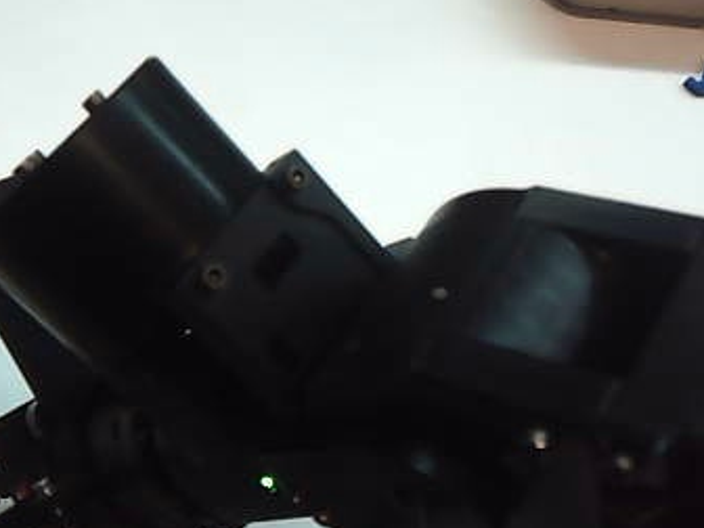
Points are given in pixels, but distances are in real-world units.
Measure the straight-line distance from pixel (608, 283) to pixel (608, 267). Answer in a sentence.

distance from pixel (608, 283) to pixel (608, 267) is roughly 3 millimetres

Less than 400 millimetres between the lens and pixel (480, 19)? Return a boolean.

false

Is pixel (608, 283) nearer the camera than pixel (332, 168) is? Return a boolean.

true

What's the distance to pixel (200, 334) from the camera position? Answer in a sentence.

Seen from the camera, pixel (200, 334) lies at a depth of 187 millimetres.

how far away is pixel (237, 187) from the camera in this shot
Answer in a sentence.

As far as I can tell, pixel (237, 187) is 198 millimetres from the camera.

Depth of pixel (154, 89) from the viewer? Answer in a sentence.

Measured from the camera, pixel (154, 89) is 193 millimetres away.

